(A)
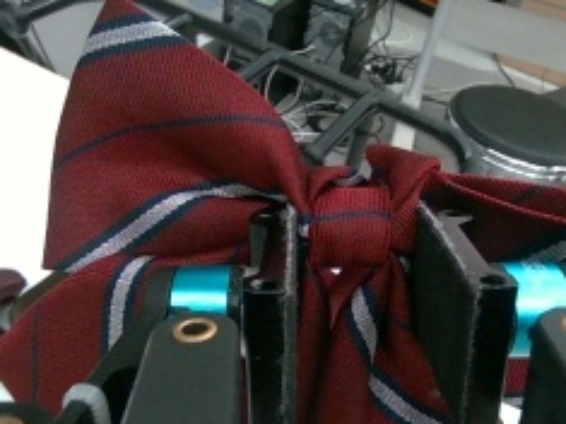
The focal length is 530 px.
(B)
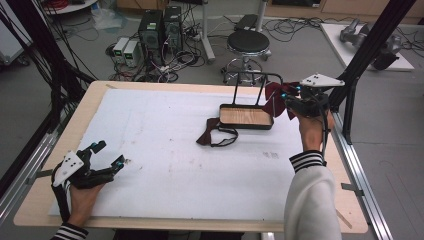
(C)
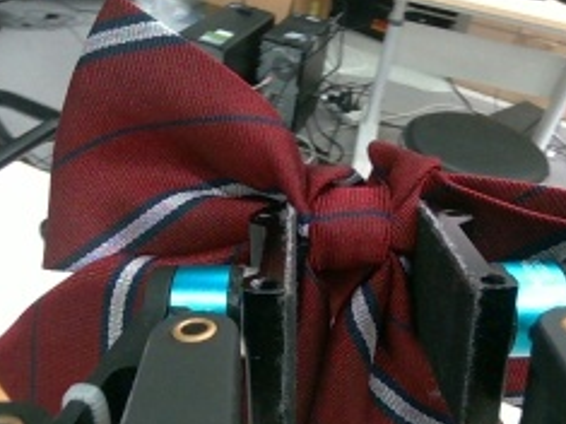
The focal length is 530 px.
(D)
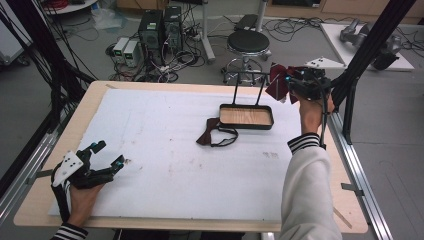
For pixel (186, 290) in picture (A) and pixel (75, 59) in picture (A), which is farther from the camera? pixel (75, 59) in picture (A)
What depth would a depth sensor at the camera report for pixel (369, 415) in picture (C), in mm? approx. 93mm
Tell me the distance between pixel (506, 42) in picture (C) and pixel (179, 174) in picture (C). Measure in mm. approx. 1766mm
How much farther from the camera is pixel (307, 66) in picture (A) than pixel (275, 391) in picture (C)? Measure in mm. 137mm
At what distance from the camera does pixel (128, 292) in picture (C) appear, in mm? approx. 98mm
